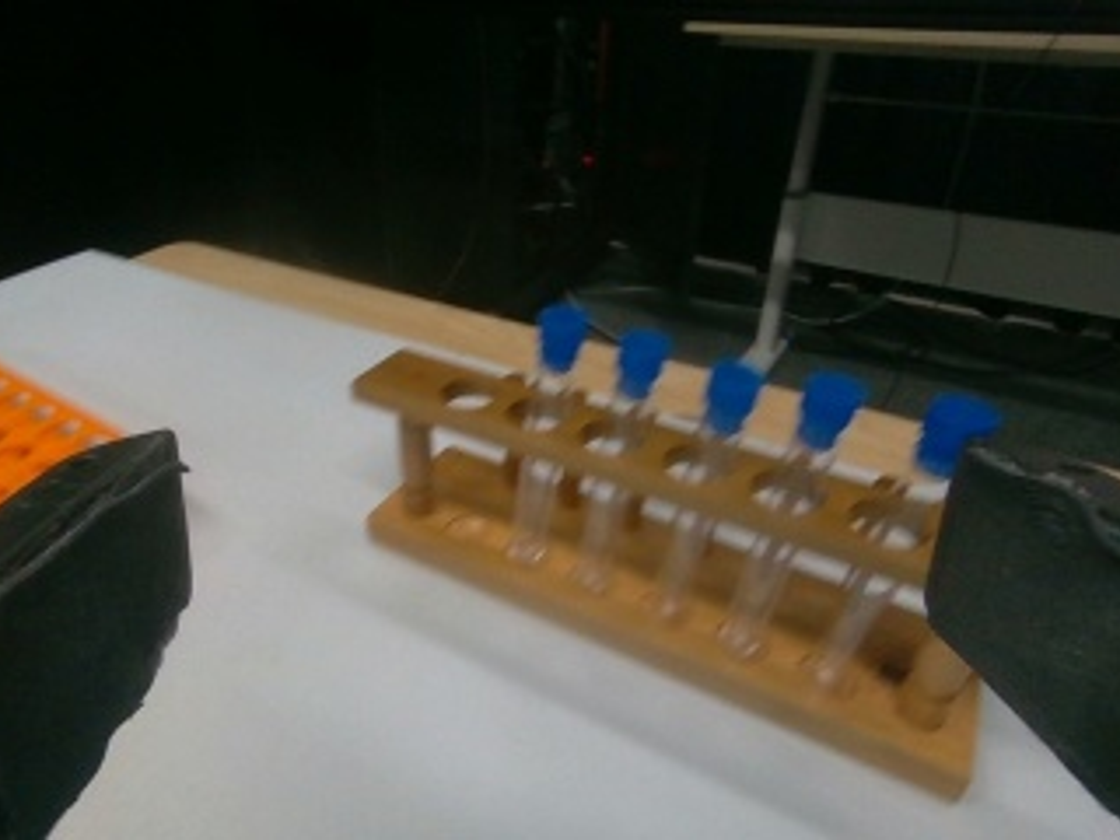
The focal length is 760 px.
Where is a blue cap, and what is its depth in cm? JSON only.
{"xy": [960, 418], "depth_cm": 20.2}
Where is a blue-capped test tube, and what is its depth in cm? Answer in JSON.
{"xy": [565, 320], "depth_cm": 25.6}
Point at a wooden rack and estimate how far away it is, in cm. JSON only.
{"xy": [897, 715], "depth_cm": 25.1}
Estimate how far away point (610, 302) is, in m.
2.077
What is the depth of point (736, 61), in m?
1.880
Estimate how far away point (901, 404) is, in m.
1.604
